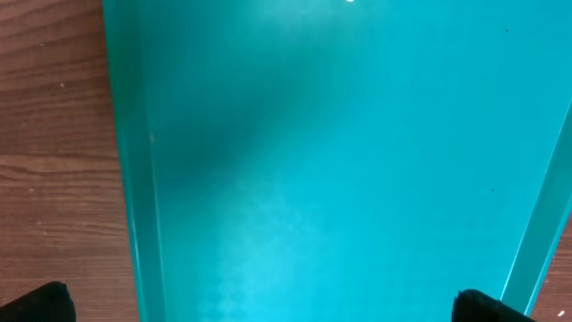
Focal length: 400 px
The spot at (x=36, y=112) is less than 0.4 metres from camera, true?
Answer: yes
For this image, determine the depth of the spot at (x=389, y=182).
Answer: 277 millimetres
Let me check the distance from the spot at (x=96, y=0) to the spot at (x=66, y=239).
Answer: 161 millimetres
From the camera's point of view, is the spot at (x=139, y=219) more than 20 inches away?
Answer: no
